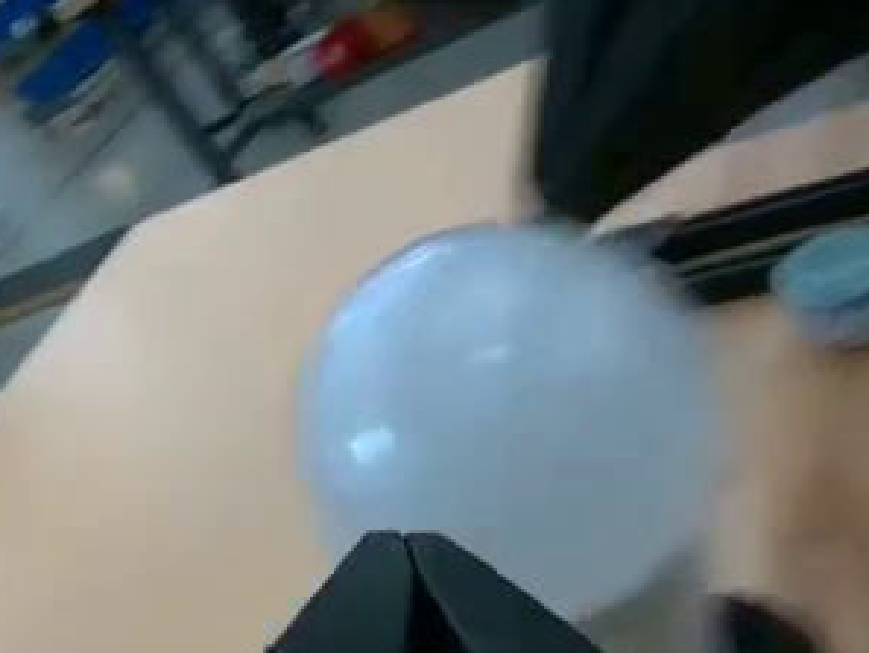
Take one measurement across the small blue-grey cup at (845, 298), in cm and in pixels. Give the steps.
Actual size ≈ 6.3 cm
Opposite edges: (845, 226), (845, 346)
Size in the image = 346 - 226 = 120 px
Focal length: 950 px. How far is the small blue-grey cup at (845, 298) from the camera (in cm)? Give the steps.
Depth = focal length * actual size / size in the image = 950 * 6.3 / 120 = 49.9 cm
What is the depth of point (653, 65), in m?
0.145
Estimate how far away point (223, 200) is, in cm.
121.3
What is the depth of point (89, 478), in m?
0.847
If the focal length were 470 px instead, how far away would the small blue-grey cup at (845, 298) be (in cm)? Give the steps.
Depth = focal length * actual size / size in the image = 470 * 6.3 / 120 = 24.7 cm
